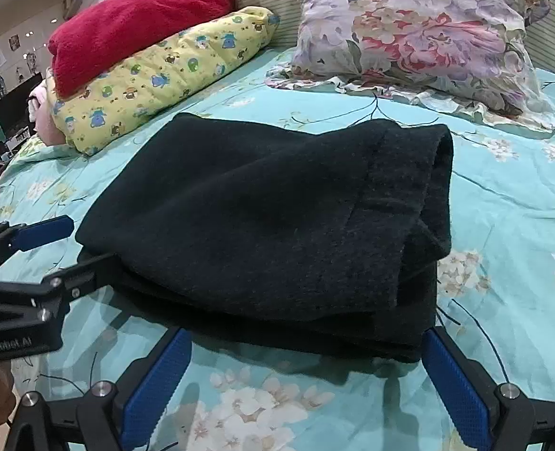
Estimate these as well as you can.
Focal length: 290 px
(1) Work out how far the surface at (168,155) is from the camera's viewpoint.
[a] 394 millimeters
[b] 207 millimeters
[c] 1439 millimeters
[d] 753 millimeters
Solution: b
(2) Quick one: depth of the surface at (179,141)?
[a] 114 millimeters
[b] 209 millimeters
Solution: b
(3) Compute the depth of the surface at (98,202) in camera coordinates.
[a] 130 millimeters
[b] 203 millimeters
Solution: b
(4) Please tell me the depth of the surface at (436,110) as seen from the camera.
[a] 465 millimeters
[b] 305 millimeters
Solution: b
